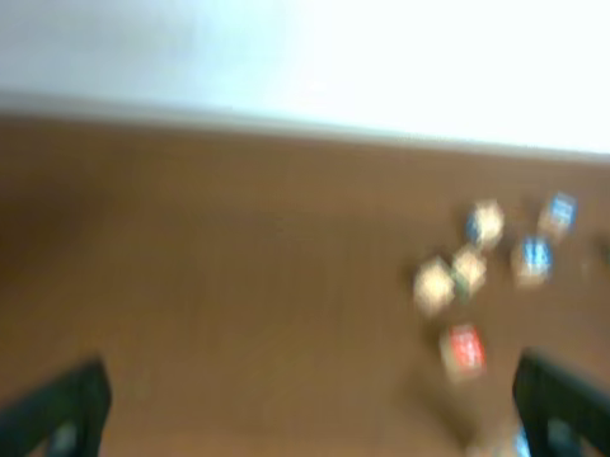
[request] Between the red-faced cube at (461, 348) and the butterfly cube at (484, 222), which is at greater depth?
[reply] The butterfly cube
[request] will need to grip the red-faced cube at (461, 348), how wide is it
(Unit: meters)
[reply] ~0.040 metres
